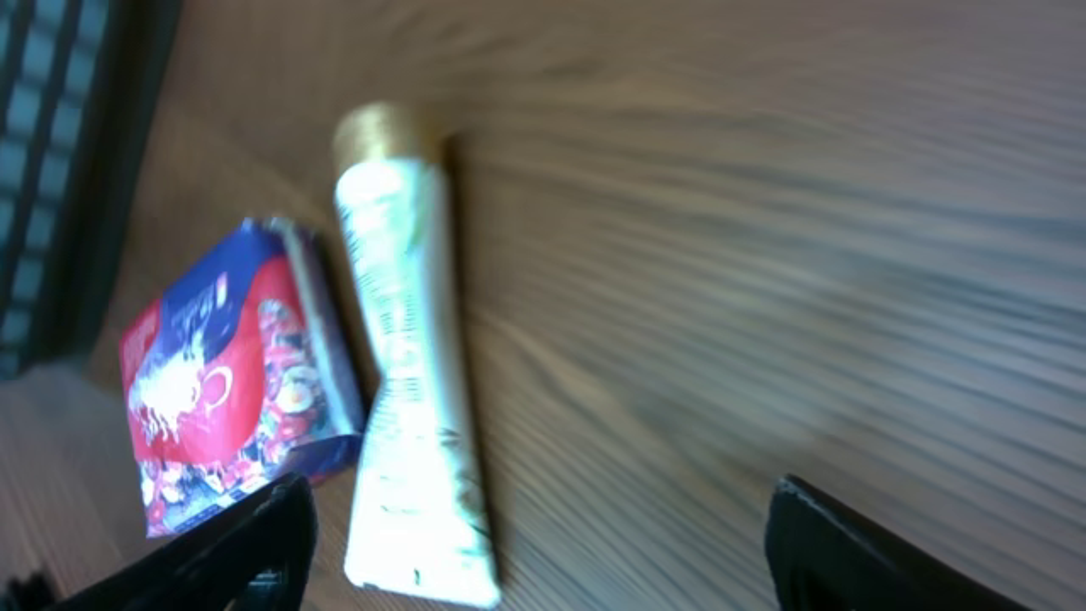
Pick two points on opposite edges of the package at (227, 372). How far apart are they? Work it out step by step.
Real size ≈ 11.5 cm
Edges: (127, 403), (339, 338)
Apparent size = √((339 - 127)² + (403 - 338)²) = 222 px
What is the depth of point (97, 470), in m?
0.41
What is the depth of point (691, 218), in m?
0.21
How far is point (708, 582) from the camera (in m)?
0.20
